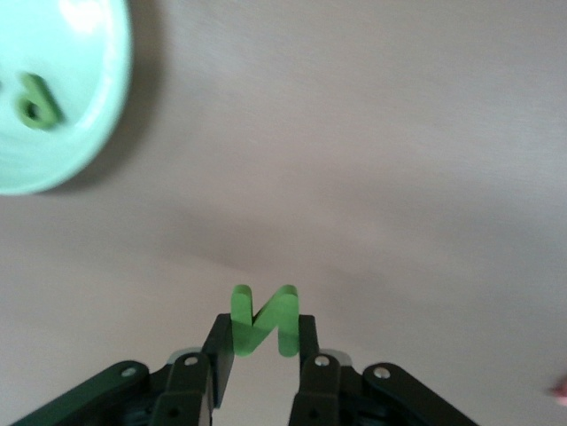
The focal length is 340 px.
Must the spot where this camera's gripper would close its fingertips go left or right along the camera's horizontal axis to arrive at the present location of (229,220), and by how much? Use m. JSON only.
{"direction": "left", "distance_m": 0.029}

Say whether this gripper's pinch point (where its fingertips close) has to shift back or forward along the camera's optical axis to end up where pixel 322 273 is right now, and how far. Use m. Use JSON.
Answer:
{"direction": "forward", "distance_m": 0.077}

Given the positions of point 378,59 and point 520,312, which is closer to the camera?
point 378,59

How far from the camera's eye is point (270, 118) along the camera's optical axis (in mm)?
216

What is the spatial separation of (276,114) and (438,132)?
9.9cm

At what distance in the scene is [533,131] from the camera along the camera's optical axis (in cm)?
20.0

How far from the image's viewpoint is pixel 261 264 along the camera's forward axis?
0.802ft

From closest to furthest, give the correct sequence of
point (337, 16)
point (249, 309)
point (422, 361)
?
point (249, 309) < point (337, 16) < point (422, 361)

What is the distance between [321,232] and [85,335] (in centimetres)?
21.5

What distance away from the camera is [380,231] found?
22.8 centimetres

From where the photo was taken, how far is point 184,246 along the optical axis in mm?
248

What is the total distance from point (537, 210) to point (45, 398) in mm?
421

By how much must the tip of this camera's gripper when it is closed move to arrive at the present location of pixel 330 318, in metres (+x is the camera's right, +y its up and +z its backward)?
(0.042, -0.012, -0.086)

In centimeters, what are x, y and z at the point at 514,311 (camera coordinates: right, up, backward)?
(15.5, -6.4, -23.2)

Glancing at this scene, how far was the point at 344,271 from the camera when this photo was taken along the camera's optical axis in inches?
9.38

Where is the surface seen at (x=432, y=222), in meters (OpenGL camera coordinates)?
(0.095, -0.004, -0.222)

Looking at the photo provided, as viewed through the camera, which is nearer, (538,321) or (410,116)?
(410,116)

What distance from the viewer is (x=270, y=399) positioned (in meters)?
0.277

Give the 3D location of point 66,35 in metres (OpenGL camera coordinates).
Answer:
(-0.137, 0.113, -0.213)

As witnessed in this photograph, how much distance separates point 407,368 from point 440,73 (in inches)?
8.03

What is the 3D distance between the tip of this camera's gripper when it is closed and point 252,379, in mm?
130

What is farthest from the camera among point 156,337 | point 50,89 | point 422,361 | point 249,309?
point 156,337

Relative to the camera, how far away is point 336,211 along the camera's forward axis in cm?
22.8

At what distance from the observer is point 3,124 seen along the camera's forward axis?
23.4 centimetres

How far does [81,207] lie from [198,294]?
10.7cm

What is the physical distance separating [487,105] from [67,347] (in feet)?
1.185

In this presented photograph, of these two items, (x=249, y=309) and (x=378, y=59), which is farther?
(x=378, y=59)
